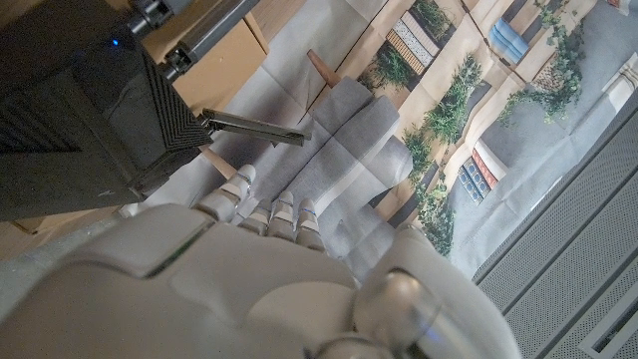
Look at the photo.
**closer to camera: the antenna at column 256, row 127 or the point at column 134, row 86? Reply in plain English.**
Weighing the antenna at column 256, row 127 against the point at column 134, row 86 for camera distance, the nearer is the point at column 134, row 86.

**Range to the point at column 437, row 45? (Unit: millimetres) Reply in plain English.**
The point at column 437, row 45 appears at a camera distance of 563 millimetres.

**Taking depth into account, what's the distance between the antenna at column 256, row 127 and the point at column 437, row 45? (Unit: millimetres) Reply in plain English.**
Going straight from the antenna at column 256, row 127 to the point at column 437, row 45 covers 534 millimetres.

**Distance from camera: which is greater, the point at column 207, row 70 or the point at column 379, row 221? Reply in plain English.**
In terms of distance to the camera, between the point at column 207, row 70 and the point at column 379, row 221 the larger belongs to the point at column 379, row 221.

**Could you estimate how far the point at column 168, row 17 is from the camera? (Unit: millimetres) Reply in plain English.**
Relative to the camera, the point at column 168, row 17 sits at a depth of 116 millimetres.

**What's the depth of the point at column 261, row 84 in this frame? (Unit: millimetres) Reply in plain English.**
Measured from the camera, the point at column 261, row 84 is 532 millimetres away.

